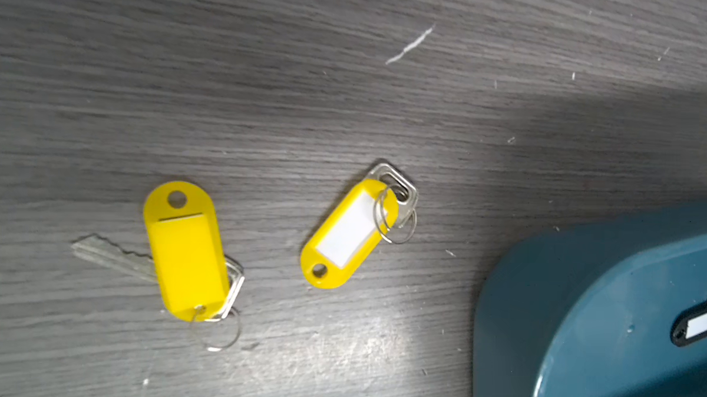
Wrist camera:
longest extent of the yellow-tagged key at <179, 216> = 49 millimetres
